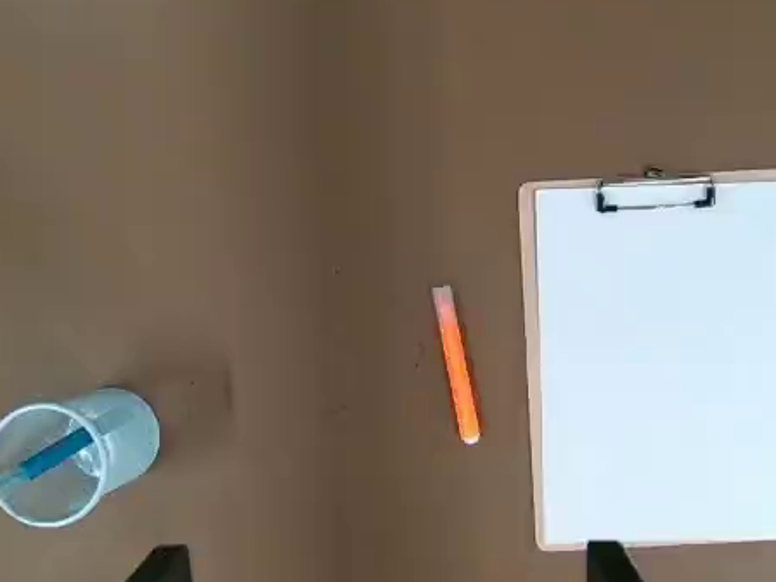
- Would the gripper still be short of the orange pencil after advancing 190 millimetres in the direction it points?
- yep
- Do I correct left or right to get aligned with the orange pencil? Reply in plain English.
- Right for the orange pencil.
